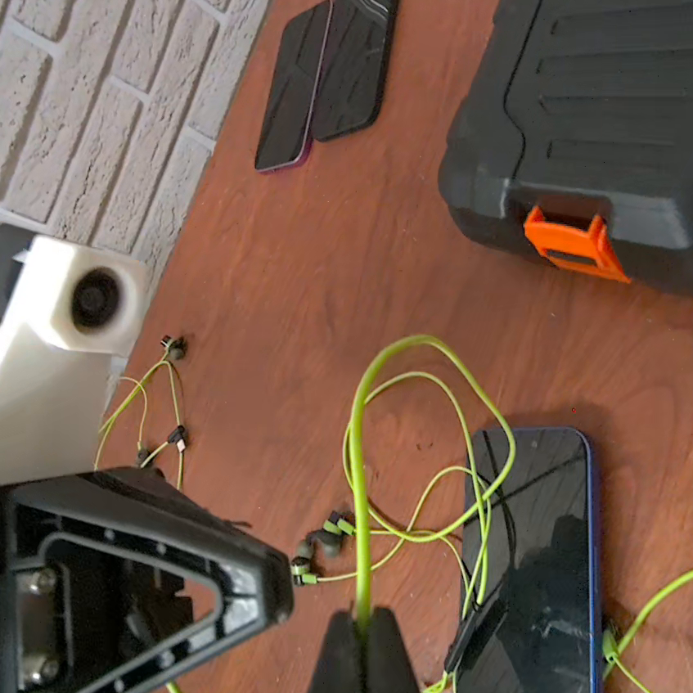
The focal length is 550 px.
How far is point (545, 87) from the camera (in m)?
0.224
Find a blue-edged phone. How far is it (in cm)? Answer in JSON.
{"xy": [526, 684], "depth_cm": 23.6}
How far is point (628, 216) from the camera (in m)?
0.195
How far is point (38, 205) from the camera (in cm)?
56.0
